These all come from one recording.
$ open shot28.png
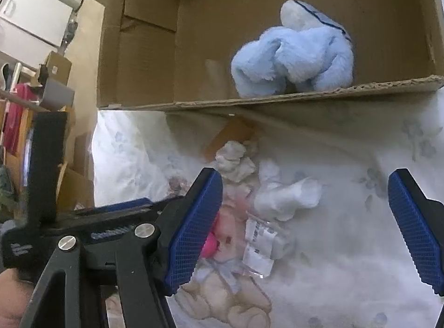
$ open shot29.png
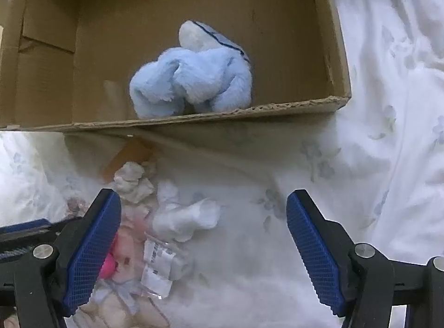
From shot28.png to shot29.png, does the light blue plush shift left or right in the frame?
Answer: Left.
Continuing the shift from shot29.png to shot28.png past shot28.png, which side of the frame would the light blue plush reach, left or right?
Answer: Right.
